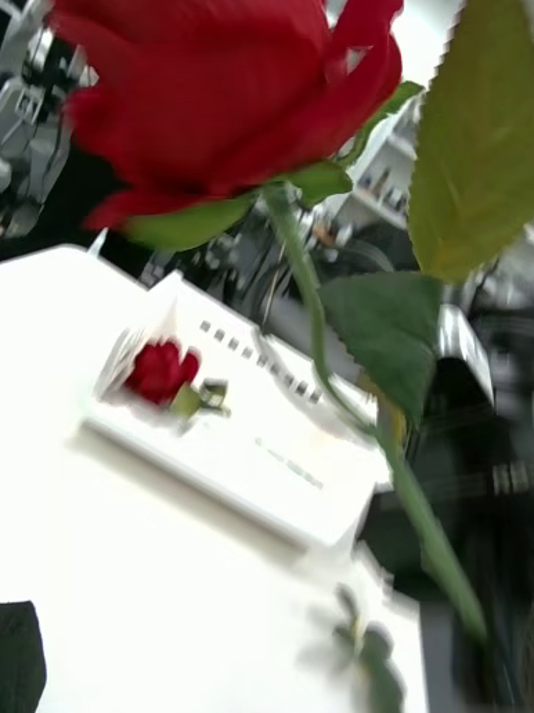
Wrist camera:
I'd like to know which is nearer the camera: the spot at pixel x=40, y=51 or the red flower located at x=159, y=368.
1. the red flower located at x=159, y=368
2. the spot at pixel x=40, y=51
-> 1.
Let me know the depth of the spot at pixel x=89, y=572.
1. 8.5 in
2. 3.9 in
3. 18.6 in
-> 3.
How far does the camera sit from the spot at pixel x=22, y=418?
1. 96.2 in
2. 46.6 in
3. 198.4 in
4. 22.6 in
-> 4.
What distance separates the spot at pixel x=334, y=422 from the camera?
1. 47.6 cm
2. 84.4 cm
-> 2.
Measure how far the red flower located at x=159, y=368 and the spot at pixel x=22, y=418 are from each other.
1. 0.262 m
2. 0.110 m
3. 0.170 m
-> 3.
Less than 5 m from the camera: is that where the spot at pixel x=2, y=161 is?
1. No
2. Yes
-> 2.
